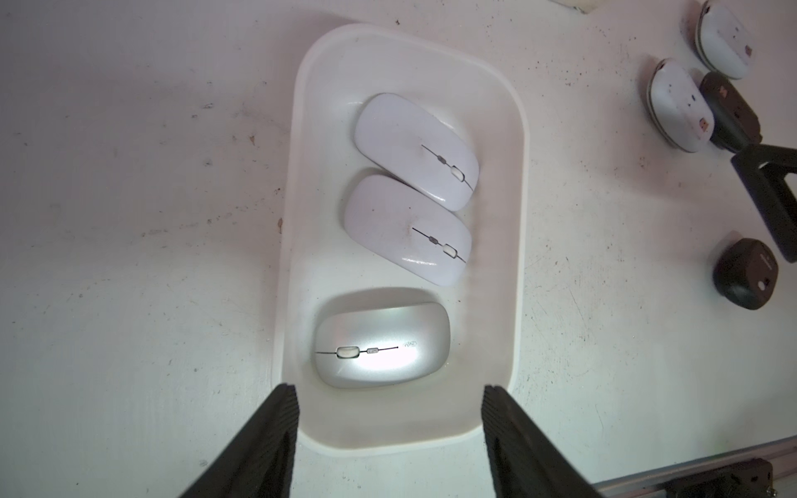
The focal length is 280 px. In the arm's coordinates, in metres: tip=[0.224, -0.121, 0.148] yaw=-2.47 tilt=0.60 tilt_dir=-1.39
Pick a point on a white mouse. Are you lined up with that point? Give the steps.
White mouse: pixel (402, 137)
Where the gripper would land if lowered straight down: (351, 326)
Offset right in the picture ≈ 0.038 m
Offset up in the picture ≈ 0.136 m
Picture right, in the arm's axes = (cos(yaw), sin(yaw)) = (cos(-2.47), sin(-2.47)) = (-0.783, -0.622)
Picture up, in the arm's axes = (-sin(yaw), cos(yaw)) = (0.622, -0.783)
Move = offset right × picture right + offset up × picture up = 0.038 × (-0.783, -0.622) + 0.136 × (0.622, -0.783) = (0.055, -0.130) m
New position = tip + move = (0.224, -0.121) + (0.055, -0.130) = (0.279, -0.251) m
Length of the move = √(0.055² + (-0.130)²) = 0.141 m
Lined up (within 0.02 m)? 0.141 ≥ 0.02, so no
